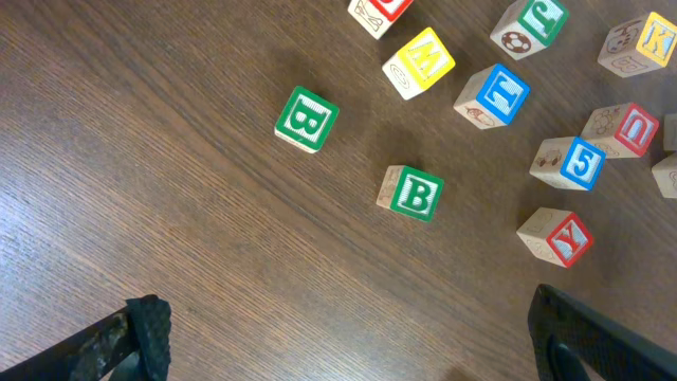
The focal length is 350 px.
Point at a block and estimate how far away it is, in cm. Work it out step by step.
Pixel: (421, 62)
Edges: (393, 85), (443, 46)
Apparent span = sqrt((443 - 393)^2 + (85 - 46)^2) = 63 px
Real span: about 4.0 cm
Distance = focal length * real span / apparent span = 350 * 4.0 / 63 = 22.2 cm
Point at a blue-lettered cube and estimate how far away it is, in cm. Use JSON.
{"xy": [567, 165], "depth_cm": 23.8}
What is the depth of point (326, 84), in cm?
23.7
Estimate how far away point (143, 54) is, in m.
0.216
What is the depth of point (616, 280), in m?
0.288
